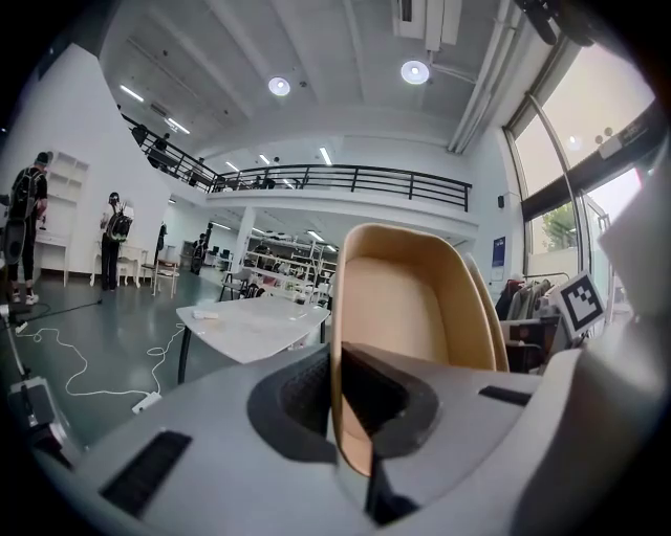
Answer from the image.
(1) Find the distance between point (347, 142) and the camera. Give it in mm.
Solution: 3693 millimeters.
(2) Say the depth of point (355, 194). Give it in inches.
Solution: 120.4 inches.
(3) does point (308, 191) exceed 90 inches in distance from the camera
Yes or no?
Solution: Yes.
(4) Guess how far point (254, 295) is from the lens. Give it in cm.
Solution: 312.5 centimeters.
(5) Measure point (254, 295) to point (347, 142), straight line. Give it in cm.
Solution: 455.9 centimeters.
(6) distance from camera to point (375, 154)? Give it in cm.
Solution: 345.6 centimeters.
